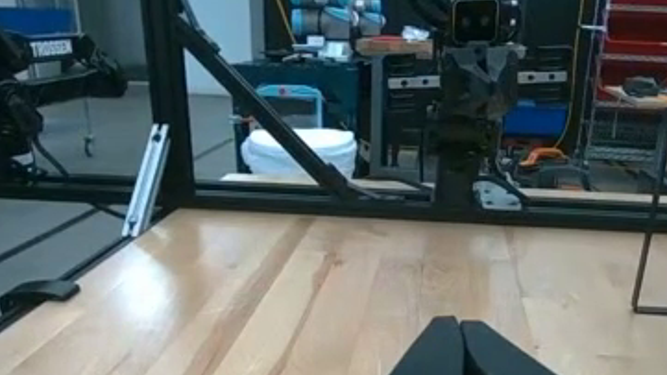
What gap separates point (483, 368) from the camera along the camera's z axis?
8.2 cm

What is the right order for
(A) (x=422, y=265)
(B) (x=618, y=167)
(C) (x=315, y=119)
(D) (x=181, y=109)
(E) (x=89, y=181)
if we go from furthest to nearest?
(B) (x=618, y=167)
(C) (x=315, y=119)
(E) (x=89, y=181)
(D) (x=181, y=109)
(A) (x=422, y=265)

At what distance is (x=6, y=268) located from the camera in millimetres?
2859

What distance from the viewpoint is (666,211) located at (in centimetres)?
73.6

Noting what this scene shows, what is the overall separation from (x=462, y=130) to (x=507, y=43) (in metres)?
0.145

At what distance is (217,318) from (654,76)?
3.888 metres

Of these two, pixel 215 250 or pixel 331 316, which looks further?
pixel 215 250

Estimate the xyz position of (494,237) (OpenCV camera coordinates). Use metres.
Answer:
(0.194, 0.060, 0.701)

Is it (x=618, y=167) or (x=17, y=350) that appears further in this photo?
(x=618, y=167)

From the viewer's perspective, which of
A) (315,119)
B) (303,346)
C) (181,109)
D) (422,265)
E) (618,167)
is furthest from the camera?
(618,167)

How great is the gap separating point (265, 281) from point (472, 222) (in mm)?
299

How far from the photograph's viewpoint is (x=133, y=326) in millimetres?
500

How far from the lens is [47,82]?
824mm

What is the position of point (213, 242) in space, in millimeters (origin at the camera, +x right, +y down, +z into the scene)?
(-132, 63, 685)

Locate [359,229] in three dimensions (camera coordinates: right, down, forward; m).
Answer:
(0.033, 0.052, 0.725)

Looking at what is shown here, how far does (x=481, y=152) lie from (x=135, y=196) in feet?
1.377

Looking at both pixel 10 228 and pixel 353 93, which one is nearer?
pixel 353 93

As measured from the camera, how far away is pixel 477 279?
58.0 cm

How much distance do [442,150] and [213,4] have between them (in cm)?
441.3

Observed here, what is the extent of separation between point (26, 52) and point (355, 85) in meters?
2.230

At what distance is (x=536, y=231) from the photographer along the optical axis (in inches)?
28.14

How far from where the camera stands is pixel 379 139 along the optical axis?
118.17 inches

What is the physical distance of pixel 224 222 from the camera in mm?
757
